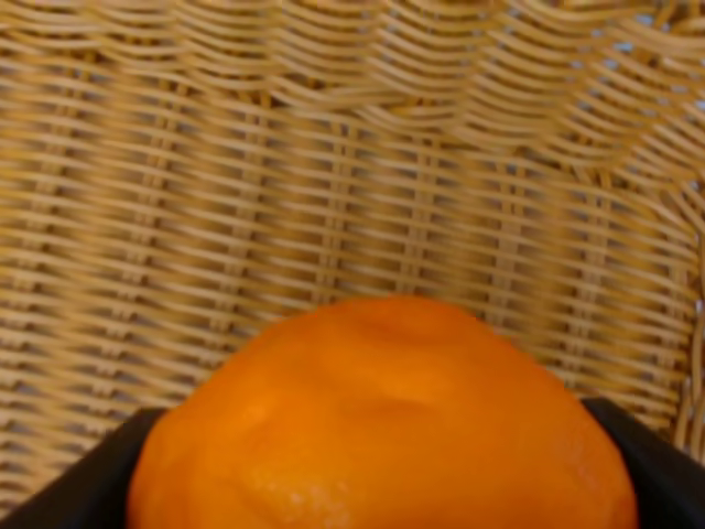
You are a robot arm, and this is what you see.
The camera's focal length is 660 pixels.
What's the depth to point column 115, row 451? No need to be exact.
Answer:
112 mm
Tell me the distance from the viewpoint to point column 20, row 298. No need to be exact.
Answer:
182 mm
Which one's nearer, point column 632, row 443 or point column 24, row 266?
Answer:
point column 632, row 443
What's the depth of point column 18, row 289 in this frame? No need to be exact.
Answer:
182 mm
